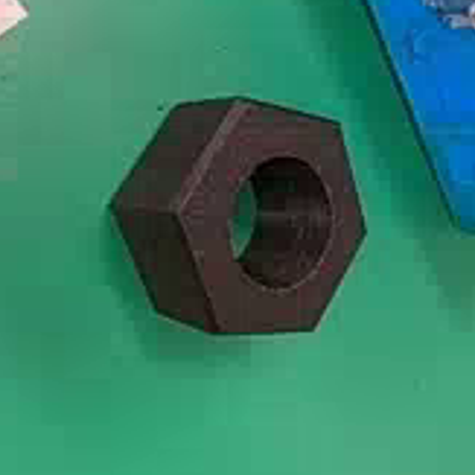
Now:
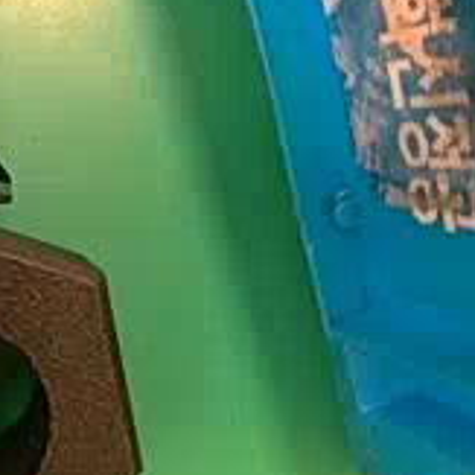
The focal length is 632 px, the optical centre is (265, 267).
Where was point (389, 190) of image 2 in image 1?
[452, 18]
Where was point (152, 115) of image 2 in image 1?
[287, 10]
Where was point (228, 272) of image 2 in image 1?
[353, 109]
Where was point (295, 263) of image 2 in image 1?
[389, 91]
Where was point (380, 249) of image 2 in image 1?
[450, 62]
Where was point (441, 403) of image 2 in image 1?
out of view
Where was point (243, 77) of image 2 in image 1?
out of view
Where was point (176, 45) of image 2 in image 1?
out of view
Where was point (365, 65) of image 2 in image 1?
out of view
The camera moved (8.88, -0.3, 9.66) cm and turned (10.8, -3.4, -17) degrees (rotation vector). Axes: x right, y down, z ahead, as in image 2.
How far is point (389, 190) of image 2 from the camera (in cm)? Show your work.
In image 1: (452, 18)
Lens distortion: small
With the camera's turn undone = (452, 18) rotated by (-10.8, 3.4, 17) degrees = (530, 210)
Parallax in x = 530 - 389 = 141 px
Pixels from centre = 530 - 265 = 265 px
Depth = (focal length * move right - pixels from centre * move ahead) / parallax = (632 * 8.88 - 265 * 9.66) / 141 = (5612.16 - 2559.9) / 141 = 3052.26 / 141 = 21.6 cm
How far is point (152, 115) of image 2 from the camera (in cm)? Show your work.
In image 1: (287, 10)
Lens distortion: small
With the camera's turn undone = (287, 10) rotated by (-10.8, 3.4, 17) degrees = (376, 159)
Parallax in x = 376 - 152 = 224 px
Pixels from centre = 376 - 265 = 111 px
Depth = (focal length * move right - pixels from centre * move ahead) / parallax = (632 * 8.88 - 111 * 9.66) / 224 = (5612.16 - 1072.26) / 224 = 4539.9 / 224 = 20.3 cm
